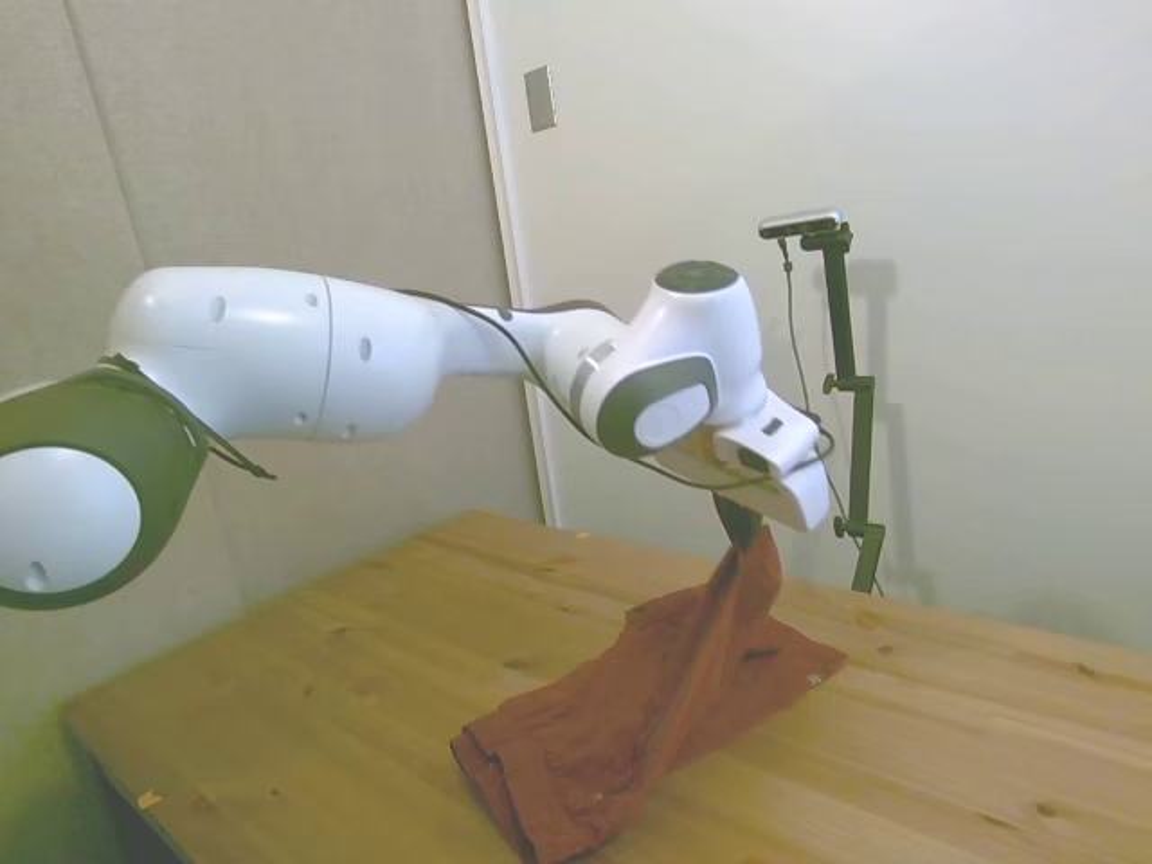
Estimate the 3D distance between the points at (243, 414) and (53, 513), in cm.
11.6
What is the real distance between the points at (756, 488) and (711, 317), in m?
0.192
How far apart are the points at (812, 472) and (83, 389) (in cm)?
53.5
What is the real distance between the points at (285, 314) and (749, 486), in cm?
44.3
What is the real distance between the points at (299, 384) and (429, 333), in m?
0.091
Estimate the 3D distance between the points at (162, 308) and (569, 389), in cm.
30.6
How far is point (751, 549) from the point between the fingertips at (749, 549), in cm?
2.1
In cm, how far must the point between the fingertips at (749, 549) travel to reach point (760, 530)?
3.8
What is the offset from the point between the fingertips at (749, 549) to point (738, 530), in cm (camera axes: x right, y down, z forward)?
-1.8, -2.5, -2.5
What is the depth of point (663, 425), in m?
0.572
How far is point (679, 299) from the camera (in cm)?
56.2
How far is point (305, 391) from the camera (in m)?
0.427
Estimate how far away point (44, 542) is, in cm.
32.3
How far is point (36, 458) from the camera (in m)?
0.323
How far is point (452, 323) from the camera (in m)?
0.561
